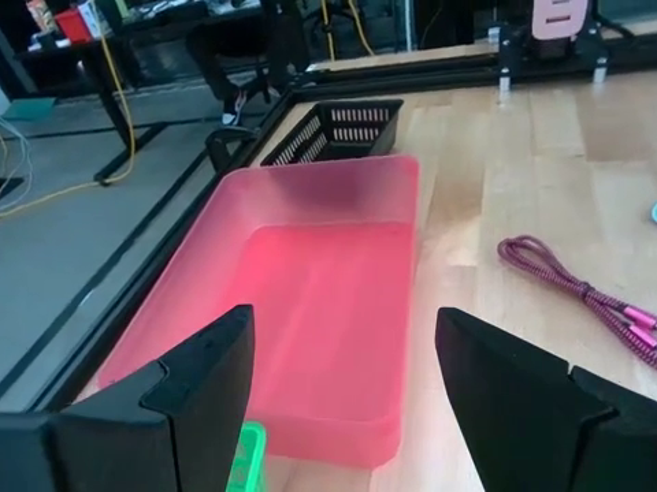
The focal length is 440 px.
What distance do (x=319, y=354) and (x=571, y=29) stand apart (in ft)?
1.692

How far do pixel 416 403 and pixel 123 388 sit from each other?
0.835 feet

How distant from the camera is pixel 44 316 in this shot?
1.709 m

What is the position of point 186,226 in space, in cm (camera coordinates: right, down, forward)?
(-15.3, -2.1, 46.6)

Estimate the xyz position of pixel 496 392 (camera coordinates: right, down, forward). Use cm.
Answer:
(2.9, 2.6, 8.0)

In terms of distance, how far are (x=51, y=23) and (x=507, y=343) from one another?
107.20 inches

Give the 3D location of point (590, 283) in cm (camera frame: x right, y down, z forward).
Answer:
(19.1, 2.8, 33.9)

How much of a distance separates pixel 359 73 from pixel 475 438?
2.380ft

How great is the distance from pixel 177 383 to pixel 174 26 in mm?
2119

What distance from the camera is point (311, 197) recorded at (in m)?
0.439

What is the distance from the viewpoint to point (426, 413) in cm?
28.2

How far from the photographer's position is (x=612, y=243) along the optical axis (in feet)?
1.198

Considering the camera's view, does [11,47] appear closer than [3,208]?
No

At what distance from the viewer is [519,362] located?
0.076 m

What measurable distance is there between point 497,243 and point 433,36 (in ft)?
2.165

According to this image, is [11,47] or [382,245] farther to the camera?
[11,47]

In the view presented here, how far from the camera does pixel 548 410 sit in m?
0.067

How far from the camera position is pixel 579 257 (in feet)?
1.181

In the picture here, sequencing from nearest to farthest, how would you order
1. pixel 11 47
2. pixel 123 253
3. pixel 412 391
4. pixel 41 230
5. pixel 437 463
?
pixel 437 463 → pixel 412 391 → pixel 123 253 → pixel 41 230 → pixel 11 47

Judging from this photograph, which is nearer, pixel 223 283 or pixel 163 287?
pixel 163 287

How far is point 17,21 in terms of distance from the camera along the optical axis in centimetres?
340.4

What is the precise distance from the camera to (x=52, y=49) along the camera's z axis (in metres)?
2.058

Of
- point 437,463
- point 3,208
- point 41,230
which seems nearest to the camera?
point 437,463
